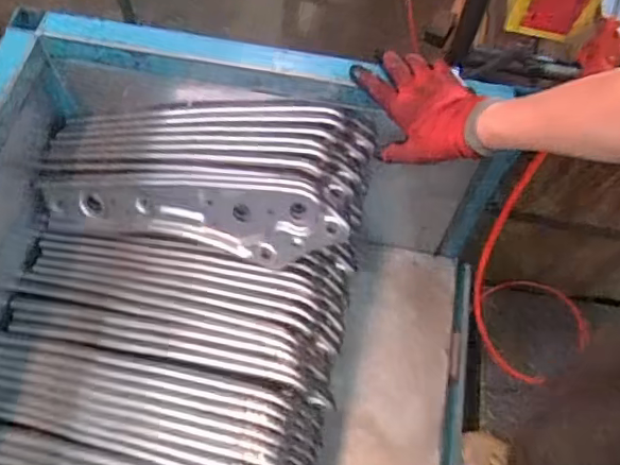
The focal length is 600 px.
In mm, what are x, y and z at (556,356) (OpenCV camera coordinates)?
(535, 268, 1292)

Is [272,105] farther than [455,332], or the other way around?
[455,332]

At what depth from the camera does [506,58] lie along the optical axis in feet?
2.278

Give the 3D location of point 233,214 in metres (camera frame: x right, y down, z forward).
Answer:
(-0.097, -0.022, 0.748)

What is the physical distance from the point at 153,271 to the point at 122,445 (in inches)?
8.71

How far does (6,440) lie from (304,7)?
2215 mm

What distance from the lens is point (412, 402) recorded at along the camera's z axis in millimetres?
931

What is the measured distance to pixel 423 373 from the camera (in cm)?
95.6

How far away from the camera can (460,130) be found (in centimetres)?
63.0

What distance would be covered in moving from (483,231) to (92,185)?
640 millimetres

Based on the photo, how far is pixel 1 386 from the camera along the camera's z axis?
0.770 meters

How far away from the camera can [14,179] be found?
85.1 centimetres

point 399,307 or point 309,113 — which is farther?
point 399,307

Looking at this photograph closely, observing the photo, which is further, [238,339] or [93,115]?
[93,115]

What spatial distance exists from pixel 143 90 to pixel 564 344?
102.2 cm

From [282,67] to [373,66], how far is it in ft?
0.353

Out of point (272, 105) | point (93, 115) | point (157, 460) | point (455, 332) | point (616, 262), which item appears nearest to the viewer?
point (157, 460)

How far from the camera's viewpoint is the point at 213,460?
673 mm

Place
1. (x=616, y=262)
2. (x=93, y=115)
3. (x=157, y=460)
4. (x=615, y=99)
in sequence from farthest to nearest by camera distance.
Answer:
(x=616, y=262), (x=93, y=115), (x=157, y=460), (x=615, y=99)

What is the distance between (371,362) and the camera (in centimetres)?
96.4

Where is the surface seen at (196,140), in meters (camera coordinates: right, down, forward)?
(-0.144, -0.117, 0.761)

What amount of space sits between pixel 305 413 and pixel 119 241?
0.352 metres

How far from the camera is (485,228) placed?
1.027 m
